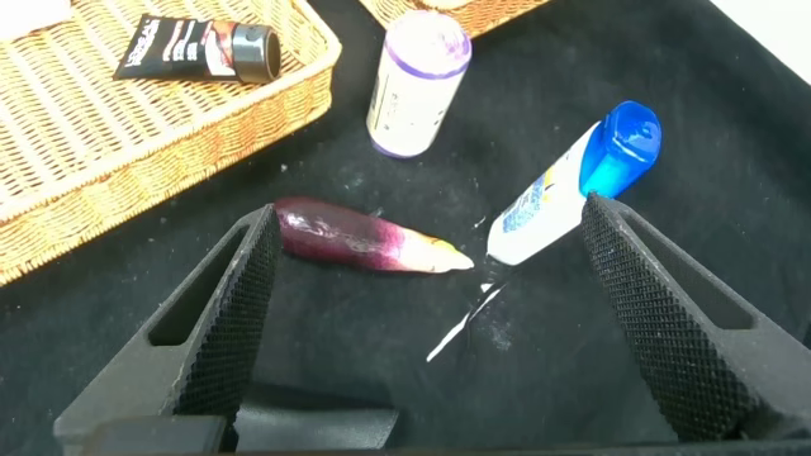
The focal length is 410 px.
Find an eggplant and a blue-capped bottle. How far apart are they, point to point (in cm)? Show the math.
Eggplant: pixel (331, 233), depth ≈ 30.2 cm
Blue-capped bottle: pixel (612, 153), depth ≈ 22.8 cm
Gap across the image ≈ 17.5 cm
Depth gap = 30.2 - 22.8 = 7.4 cm
Distance = √(gap across the image² + depth gap²) = √(17.5² + 7.4²) = 19.0 cm
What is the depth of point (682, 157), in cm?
47.3
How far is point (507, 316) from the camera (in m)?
0.345
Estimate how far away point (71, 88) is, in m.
0.338
